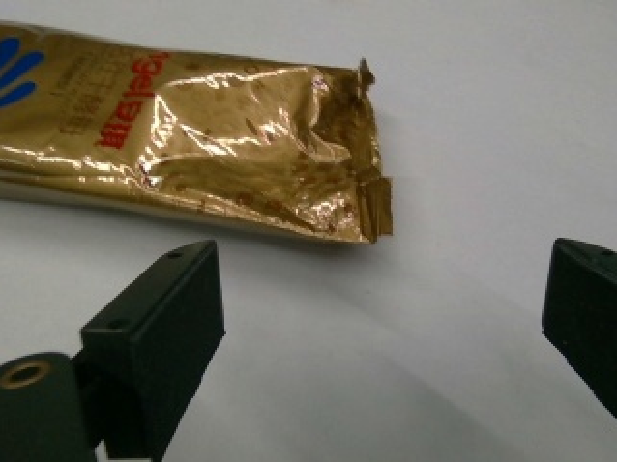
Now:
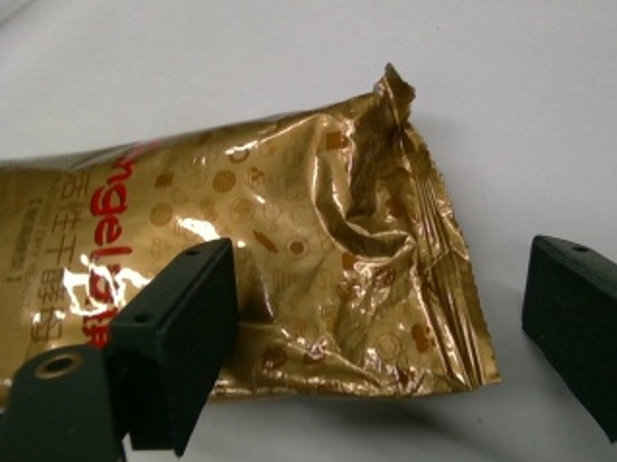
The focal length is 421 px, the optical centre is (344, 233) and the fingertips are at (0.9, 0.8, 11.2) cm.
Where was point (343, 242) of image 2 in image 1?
[304, 143]
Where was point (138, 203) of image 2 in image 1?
[169, 73]
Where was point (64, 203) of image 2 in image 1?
[111, 60]
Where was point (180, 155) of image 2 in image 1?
[208, 59]
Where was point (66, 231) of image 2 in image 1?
[108, 76]
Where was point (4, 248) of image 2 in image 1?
[52, 73]
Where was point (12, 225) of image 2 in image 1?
[63, 62]
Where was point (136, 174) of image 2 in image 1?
[172, 58]
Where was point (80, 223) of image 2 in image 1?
[120, 74]
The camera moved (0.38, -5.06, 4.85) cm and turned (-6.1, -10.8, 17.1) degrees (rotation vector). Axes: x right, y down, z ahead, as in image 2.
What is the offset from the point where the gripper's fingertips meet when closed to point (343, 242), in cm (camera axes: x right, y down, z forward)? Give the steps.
In image 1: (304, 143)
Lens distortion: small
Without the rotation = (304, 143) rotated by (6.1, 10.8, -17.1) degrees = (350, 101)
Disparity in y = 101 - 242 = -141 px
Pixels from centre = 101 - 233 = -132 px
Depth = (focal length * move down - pixels from centre * move ahead) / disparity = (421 * (-5.06) - (-132) * 4.85) / (-141) = (-2130.26 - (-640.2)) / (-141) = -1490.06 / (-141) = 10.6 cm
Right of the camera = (x - centre x) * depth / focal length = (343 - 344) * 10.6 / 421 = 0.0 cm
Down from the camera = (y - centre y) * depth / focal length = (242 - 233) * 10.6 / 421 = 0.2 cm
From the fingertips = (right, down, depth) - fingertips = (0.0, 0.2, 10.6) - (0.9, 0.8, 11.2) = (-0.9, -0.6, -0.6) cm
Between the fingers? yes
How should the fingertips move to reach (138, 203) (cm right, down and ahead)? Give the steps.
In image 1: (169, 73)
Lens distortion: small
Without the rotation = (169, 73) rotated by (6.1, 10.8, -17.1) degrees = (207, 79)
Disparity in y = 79 - 203 = -124 px
Pixels from centre = 79 - 233 = -154 px
Depth = (focal length * move down - pixels from centre * move ahead) / disparity = (421 * (-5.06) - (-154) * 4.85) / (-124) = (-2130.26 - (-746.9)) / (-124) = -1383.36 / (-124) = 11.2 cm
Right of the camera = (x - centre x) * depth / focal length = (138 - 344) * 11.2 / 421 = -5.5 cm
Down from the camera = (y - centre y) * depth / focal length = (203 - 233) * 11.2 / 421 = -0.8 cm
From the fingertips = (right, down, depth) - fingertips = (-5.5, -0.8, 11.2) - (0.9, 0.8, 11.2) = (-6.4, -1.6, 0.0) cm
Between the fingers? no
